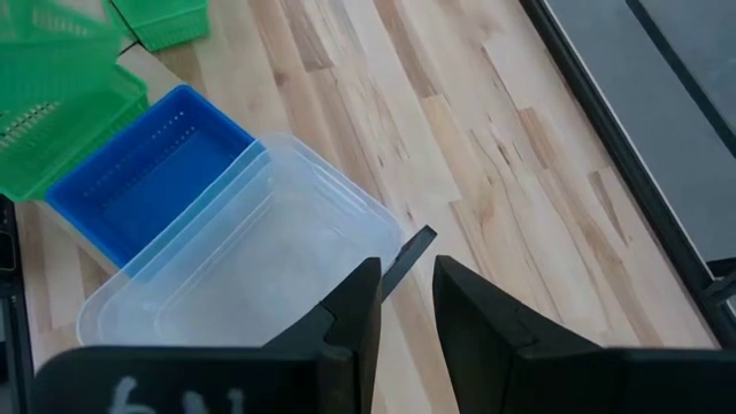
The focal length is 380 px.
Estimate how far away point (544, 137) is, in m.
0.516
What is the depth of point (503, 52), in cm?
55.6
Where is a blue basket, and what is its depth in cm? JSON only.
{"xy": [123, 194], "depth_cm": 37.1}
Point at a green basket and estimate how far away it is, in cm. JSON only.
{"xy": [54, 132], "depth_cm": 40.2}
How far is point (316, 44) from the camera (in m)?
0.528
